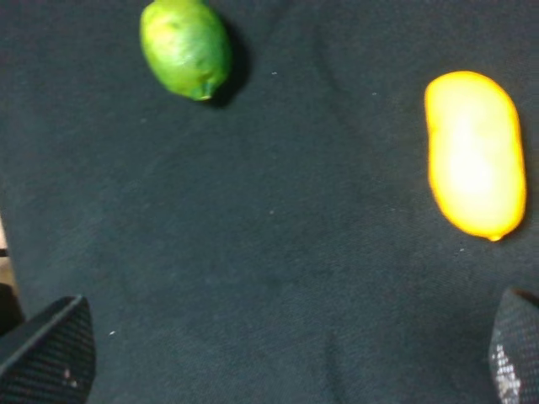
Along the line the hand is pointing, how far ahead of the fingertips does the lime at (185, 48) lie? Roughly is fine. 28 cm
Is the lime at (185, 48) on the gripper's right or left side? left
